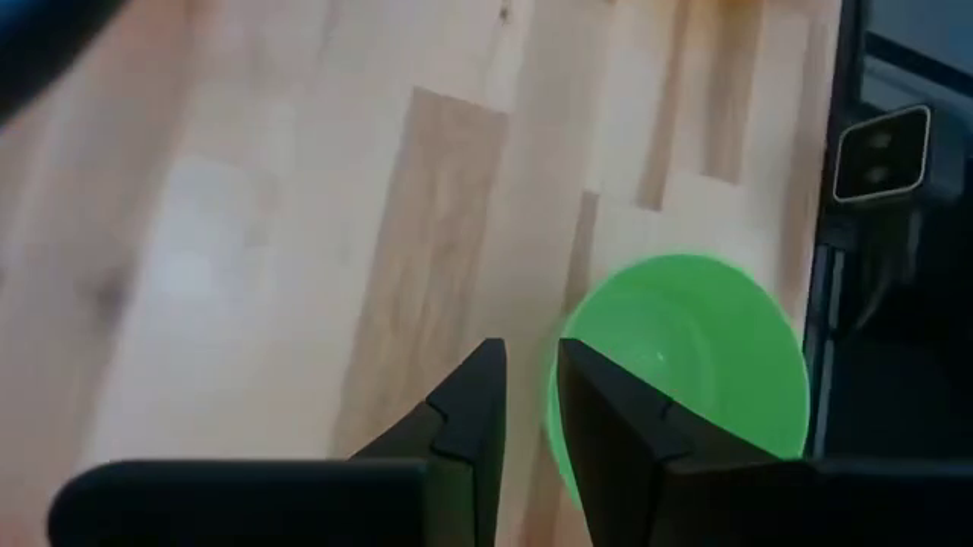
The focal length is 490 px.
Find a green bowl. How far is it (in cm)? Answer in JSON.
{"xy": [680, 318], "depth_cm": 24.2}
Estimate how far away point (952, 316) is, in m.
0.304
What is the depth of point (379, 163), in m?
0.225
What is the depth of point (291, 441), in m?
0.208
